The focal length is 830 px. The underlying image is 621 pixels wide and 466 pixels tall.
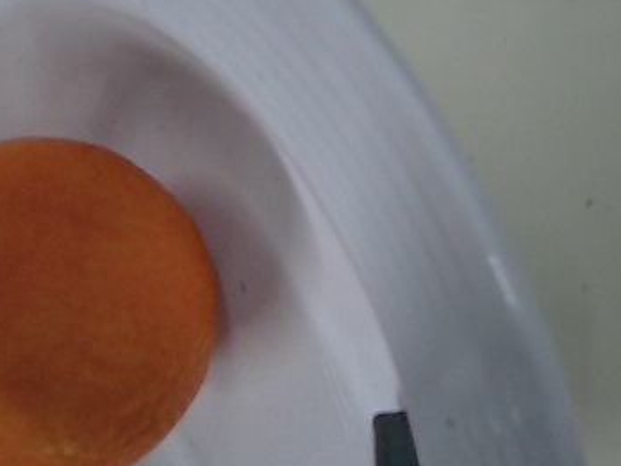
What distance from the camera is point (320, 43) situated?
103 mm

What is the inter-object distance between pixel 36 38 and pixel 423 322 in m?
0.099

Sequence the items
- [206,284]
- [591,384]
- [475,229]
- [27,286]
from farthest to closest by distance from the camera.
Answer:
[591,384]
[206,284]
[27,286]
[475,229]

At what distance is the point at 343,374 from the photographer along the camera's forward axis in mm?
163

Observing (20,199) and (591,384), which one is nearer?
(20,199)

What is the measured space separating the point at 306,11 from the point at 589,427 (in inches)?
5.43

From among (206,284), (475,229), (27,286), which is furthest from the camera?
(206,284)

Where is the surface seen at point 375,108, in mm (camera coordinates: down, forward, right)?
(-15, 101, 8)

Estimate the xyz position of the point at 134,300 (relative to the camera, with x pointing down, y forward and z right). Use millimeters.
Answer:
(12, 155, -32)

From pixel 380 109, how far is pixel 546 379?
0.037 m

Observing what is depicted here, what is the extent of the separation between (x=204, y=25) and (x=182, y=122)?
0.047m

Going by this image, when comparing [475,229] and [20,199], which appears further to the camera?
[20,199]

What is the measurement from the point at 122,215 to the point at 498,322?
0.281 feet

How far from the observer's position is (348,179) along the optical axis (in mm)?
108

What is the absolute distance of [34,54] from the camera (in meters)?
0.166

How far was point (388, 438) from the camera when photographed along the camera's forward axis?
14.4cm

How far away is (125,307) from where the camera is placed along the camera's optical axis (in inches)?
6.07

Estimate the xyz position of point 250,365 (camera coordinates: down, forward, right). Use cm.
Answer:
(2.8, 18.2, -1.3)

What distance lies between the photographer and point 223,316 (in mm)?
183

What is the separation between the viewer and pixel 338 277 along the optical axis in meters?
0.155

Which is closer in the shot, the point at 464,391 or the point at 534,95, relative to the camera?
the point at 464,391

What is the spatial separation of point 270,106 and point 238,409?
0.314 ft

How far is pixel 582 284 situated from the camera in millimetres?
190
